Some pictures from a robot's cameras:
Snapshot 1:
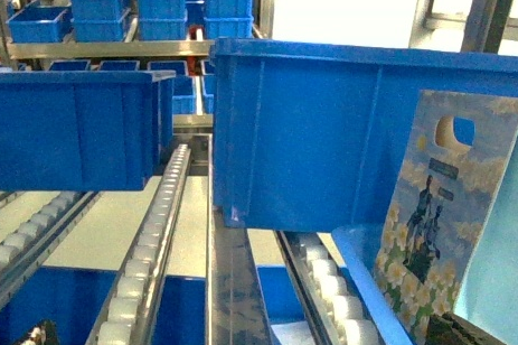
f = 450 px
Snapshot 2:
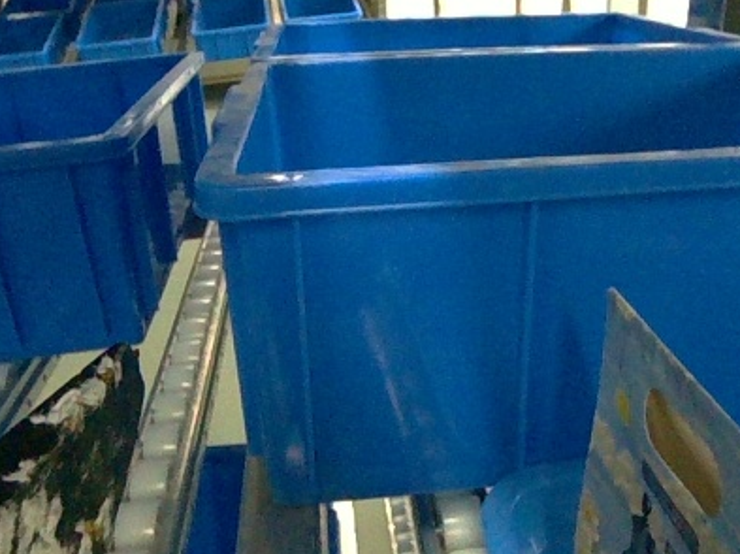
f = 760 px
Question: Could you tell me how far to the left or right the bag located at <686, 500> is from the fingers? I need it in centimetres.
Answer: 7.5 cm right, more or less.

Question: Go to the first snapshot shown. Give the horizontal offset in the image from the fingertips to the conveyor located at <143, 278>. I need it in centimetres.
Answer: Something like 6.7 cm left.

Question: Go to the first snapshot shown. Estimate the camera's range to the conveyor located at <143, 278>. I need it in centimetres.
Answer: I'd estimate 40.6 cm.

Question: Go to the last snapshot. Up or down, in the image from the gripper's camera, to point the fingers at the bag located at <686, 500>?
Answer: That's a move down.

